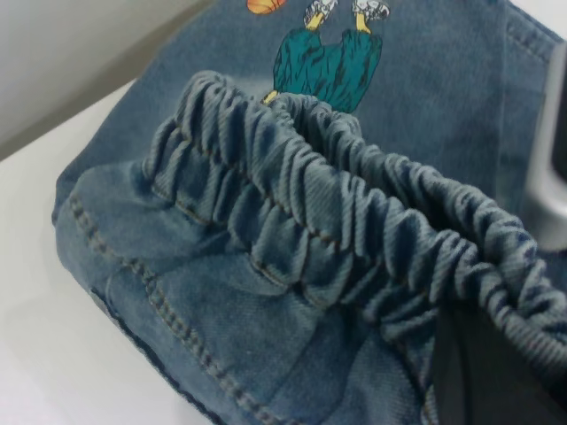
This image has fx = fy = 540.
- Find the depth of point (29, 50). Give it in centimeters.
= 37.1
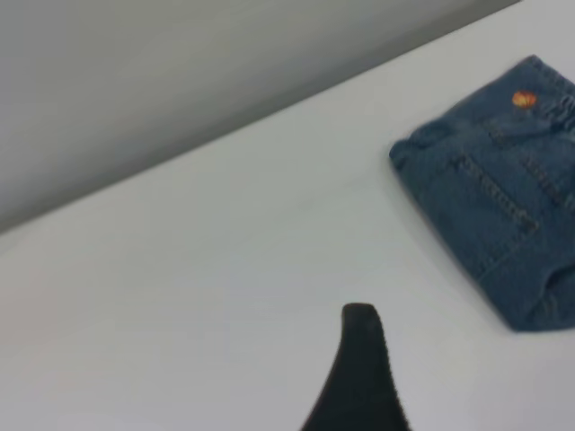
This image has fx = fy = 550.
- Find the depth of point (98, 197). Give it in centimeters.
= 72.3
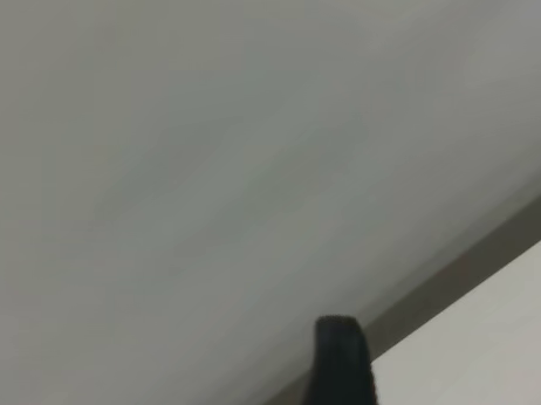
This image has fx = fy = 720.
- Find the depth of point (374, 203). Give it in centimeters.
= 59.0
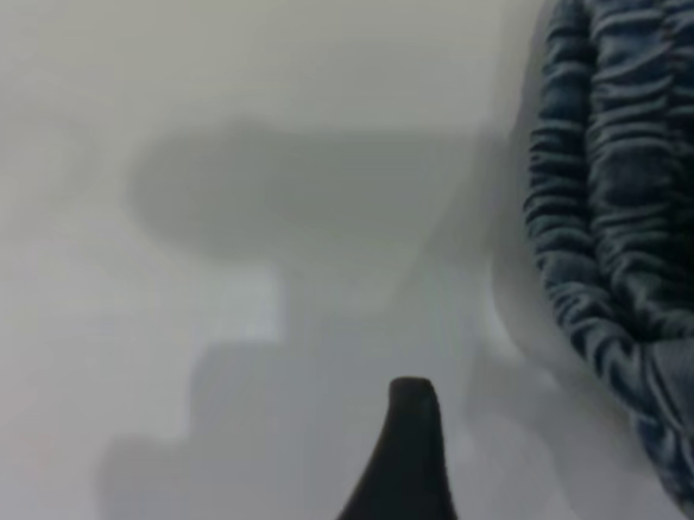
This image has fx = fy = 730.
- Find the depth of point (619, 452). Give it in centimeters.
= 17.5
